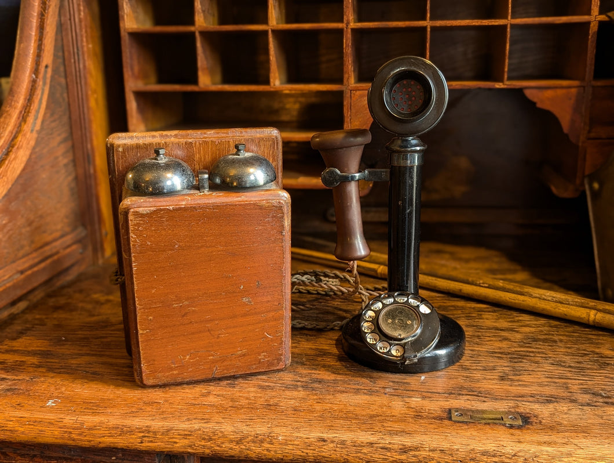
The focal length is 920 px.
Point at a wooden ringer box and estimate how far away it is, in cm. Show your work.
Position in the image: (203, 263)
Edge pixels: (190, 132), (214, 376)
Apparent size = √((214 - 190)² + (376 - 132)²) = 245 px
Physical size ≈ 23.2 cm
Depth = focal length · physical size / apparent size = 920 · 23.2 / 245 = 87.1 cm
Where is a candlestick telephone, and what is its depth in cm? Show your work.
Position in the image: (402, 302)
Edge pixels: (387, 64), (397, 371)
Apparent size = √((397 - 387)² + (371 - 64)²) = 307 px
Physical size ≈ 30.7 cm
Depth = focal length · physical size / apparent size = 920 · 30.7 / 307 = 92.0 cm
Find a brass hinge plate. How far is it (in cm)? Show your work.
Position in the image: (486, 417)
Edge pixels: (450, 413), (522, 419)
Apparent size = √((522 - 450)² + (419 - 413)²) = 72 px
Physical size ≈ 6.5 cm
Depth = focal length · physical size / apparent size = 920 · 6.5 / 72 = 83.1 cm
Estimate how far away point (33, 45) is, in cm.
108.5
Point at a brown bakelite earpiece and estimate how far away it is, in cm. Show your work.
Position in the image: (346, 191)
Edge pixels: (339, 131), (353, 260)
Apparent size = √((353 - 339)² + (260 - 131)²) = 130 px
Physical size ≈ 13.1 cm
Depth = focal length · physical size / apparent size = 920 · 13.1 / 130 = 92.7 cm
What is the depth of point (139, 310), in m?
0.859
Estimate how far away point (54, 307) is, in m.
1.083
